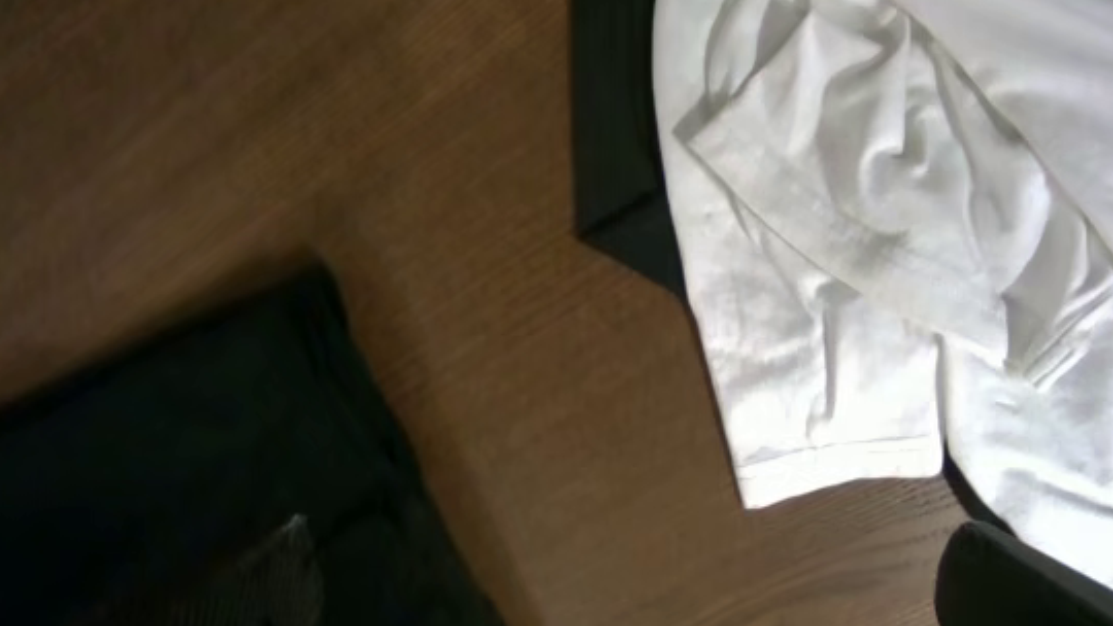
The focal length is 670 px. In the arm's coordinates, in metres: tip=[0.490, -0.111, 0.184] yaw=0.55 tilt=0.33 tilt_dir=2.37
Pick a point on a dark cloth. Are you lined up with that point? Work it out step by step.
Dark cloth: at (227, 433)
Spot straight below the gripper: (666, 341)
Offset right in the picture ≈ -0.202 m
Offset up in the picture ≈ -0.048 m
Picture right, in the arm's axes = (cos(yaw), sin(yaw)) = (cos(0.55), sin(0.55)) = (0.853, 0.523)
Picture up, in the arm's axes = (-sin(yaw), cos(yaw)) = (-0.523, 0.853)
Move = offset right × picture right + offset up × picture up = -0.202 × (0.853, 0.523) + (-0.048) × (-0.523, 0.853) = (-0.147, -0.147) m
Goal = tip + move = (0.490, -0.111) + (-0.147, -0.147) = (0.343, -0.258) m
Distance to move = √((-0.147)² + (-0.147)²) = 0.208 m
Lined up (within 0.02 m)? 0.208 ≥ 0.02, so no
